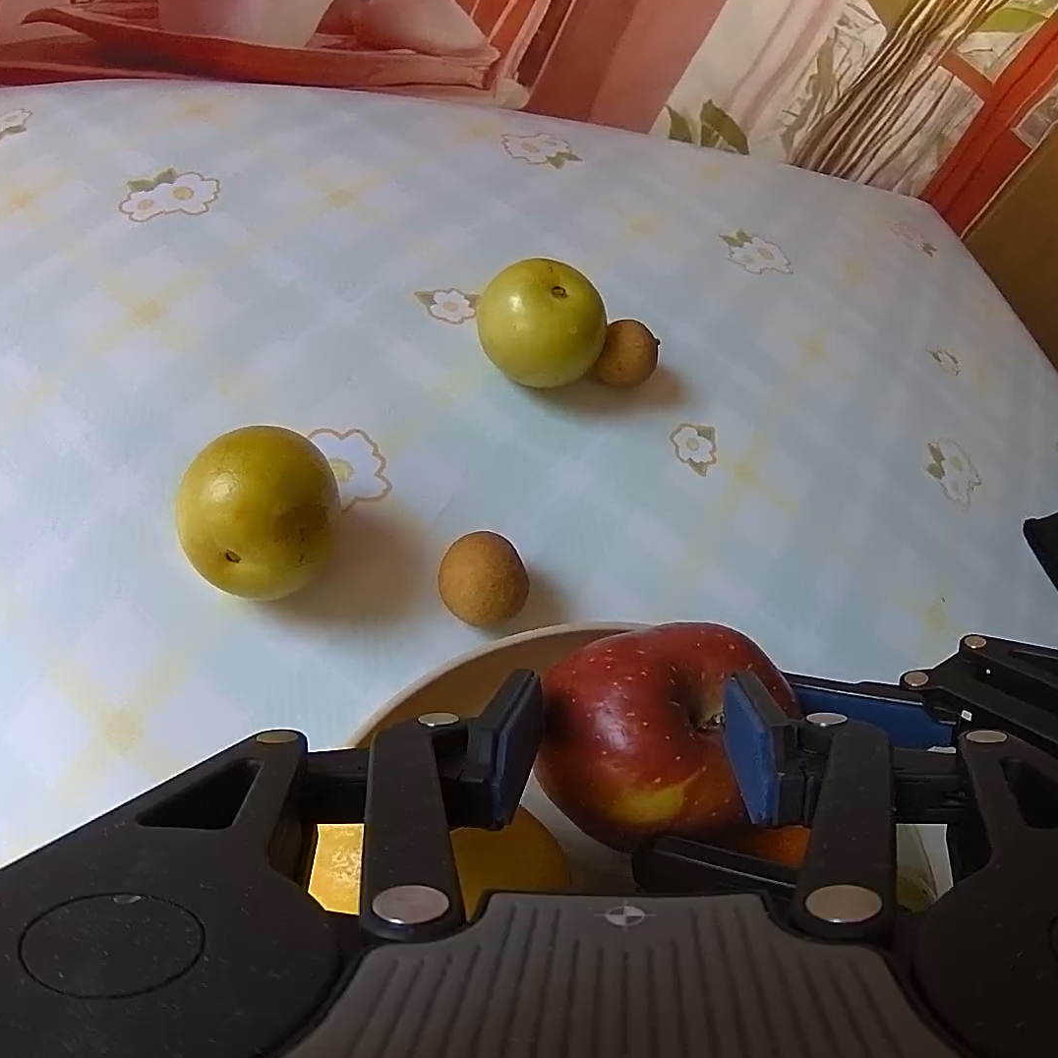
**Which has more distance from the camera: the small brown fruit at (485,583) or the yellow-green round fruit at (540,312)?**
the yellow-green round fruit

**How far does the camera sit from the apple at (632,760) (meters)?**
0.143 meters

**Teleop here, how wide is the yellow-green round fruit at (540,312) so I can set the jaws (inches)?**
1.9 inches

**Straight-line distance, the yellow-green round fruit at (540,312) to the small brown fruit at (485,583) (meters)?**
0.099 meters

